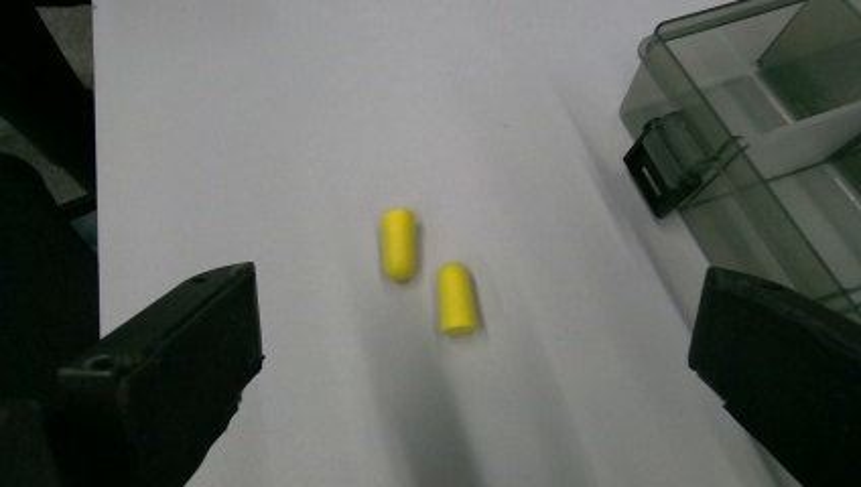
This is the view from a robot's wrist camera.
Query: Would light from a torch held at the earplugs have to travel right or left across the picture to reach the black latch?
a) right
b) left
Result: a
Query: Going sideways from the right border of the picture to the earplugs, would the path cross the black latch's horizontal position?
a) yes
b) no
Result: a
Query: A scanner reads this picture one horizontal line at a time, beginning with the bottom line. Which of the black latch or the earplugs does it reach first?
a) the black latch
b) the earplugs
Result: b
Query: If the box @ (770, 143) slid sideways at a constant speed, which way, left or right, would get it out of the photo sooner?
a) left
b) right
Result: b
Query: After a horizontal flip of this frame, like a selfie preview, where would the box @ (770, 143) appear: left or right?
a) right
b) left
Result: b
